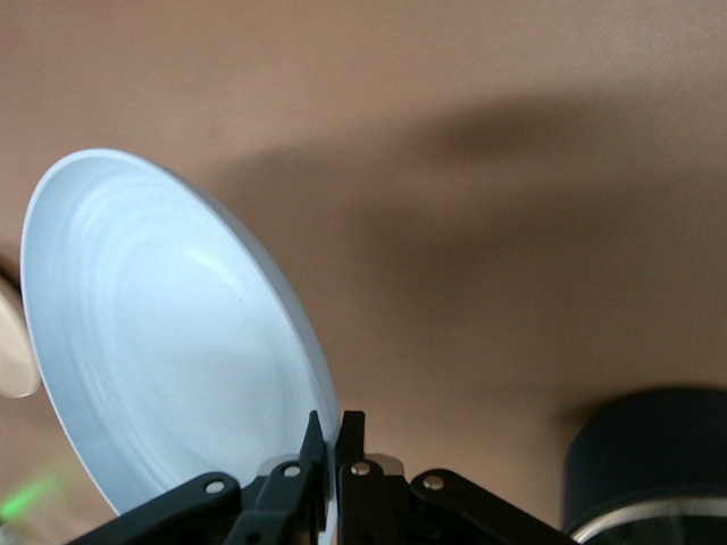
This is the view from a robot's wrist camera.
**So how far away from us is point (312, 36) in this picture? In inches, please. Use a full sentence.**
The estimated depth of point (312, 36) from the camera is 10.6 in.

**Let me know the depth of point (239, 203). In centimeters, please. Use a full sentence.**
The depth of point (239, 203) is 34.3 cm.

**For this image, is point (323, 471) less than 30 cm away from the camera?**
yes

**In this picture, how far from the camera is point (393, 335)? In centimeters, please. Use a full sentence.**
The distance from the camera to point (393, 335) is 32.8 cm.

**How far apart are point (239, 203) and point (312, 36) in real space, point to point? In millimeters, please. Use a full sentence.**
The segment joining point (239, 203) and point (312, 36) has a length of 135 mm.

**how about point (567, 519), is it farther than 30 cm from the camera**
no

